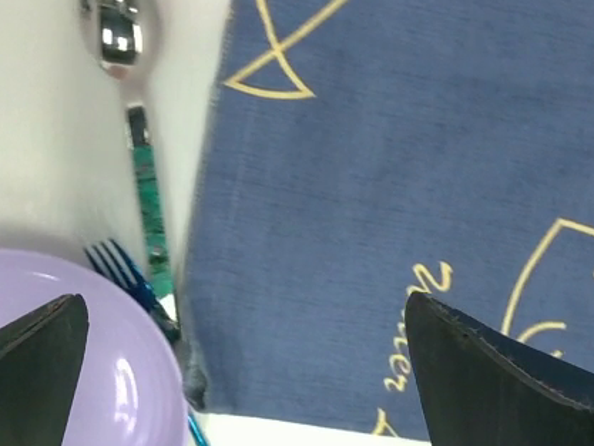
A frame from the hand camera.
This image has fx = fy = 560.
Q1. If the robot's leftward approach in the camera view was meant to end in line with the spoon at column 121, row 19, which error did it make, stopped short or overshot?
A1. stopped short

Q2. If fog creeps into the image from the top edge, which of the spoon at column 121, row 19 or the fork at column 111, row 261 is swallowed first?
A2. the spoon

